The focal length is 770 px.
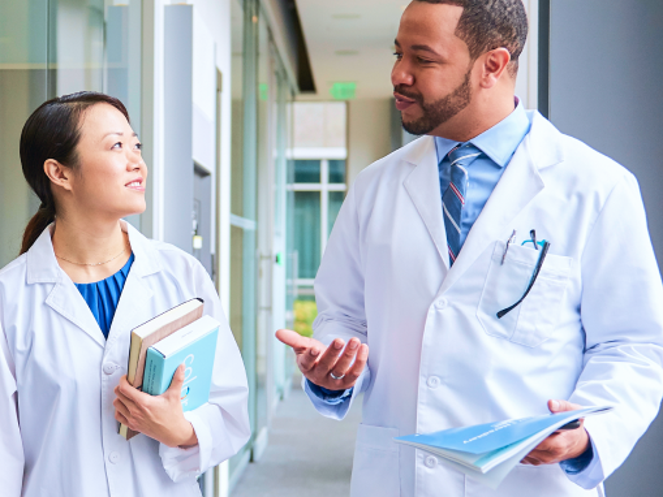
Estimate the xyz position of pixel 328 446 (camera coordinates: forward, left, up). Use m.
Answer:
(6.83, 0.03, -1.75)

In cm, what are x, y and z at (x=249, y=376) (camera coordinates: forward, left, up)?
(603, 64, -100)

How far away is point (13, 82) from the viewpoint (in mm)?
2017

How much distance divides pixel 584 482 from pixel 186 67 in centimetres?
241

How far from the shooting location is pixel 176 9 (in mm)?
3271

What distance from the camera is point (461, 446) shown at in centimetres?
117

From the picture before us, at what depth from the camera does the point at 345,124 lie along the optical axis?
13.1m

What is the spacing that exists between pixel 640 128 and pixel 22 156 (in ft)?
5.82

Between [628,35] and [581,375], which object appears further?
[628,35]

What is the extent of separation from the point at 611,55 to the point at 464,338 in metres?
1.32

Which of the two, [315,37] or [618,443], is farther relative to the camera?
[315,37]

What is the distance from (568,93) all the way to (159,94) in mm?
1685

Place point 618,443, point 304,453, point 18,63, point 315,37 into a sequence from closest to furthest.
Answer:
point 618,443 < point 18,63 < point 304,453 < point 315,37

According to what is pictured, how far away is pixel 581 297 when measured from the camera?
150cm

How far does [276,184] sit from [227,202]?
12.9ft

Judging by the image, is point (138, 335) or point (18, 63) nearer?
point (138, 335)

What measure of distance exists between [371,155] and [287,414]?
5.70m

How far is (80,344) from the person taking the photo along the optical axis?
156 centimetres

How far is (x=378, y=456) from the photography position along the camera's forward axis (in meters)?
1.56

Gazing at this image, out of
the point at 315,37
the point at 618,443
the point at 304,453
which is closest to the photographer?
the point at 618,443

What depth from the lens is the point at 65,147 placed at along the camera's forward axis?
5.46ft

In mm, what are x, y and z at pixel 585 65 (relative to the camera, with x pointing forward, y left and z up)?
(2384, -765, 553)

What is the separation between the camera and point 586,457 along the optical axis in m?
1.37
